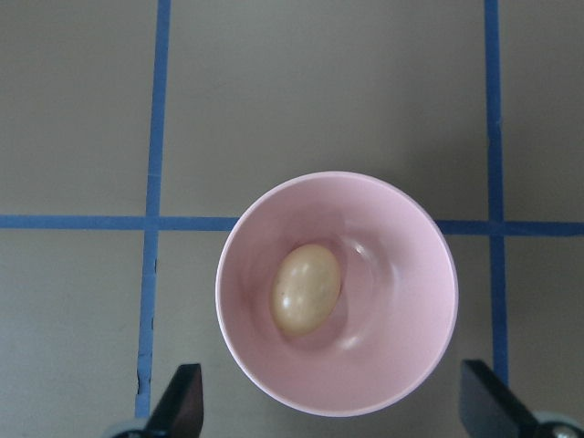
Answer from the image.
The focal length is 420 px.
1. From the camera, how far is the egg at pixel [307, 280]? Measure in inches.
approximately 10.7 in
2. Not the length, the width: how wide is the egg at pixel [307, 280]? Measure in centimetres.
approximately 4.2 cm
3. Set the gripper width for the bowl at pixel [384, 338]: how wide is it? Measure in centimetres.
approximately 13.4 cm
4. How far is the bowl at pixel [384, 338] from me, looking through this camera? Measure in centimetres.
approximately 26.7 cm
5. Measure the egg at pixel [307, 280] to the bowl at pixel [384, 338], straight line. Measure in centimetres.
approximately 6.1 cm
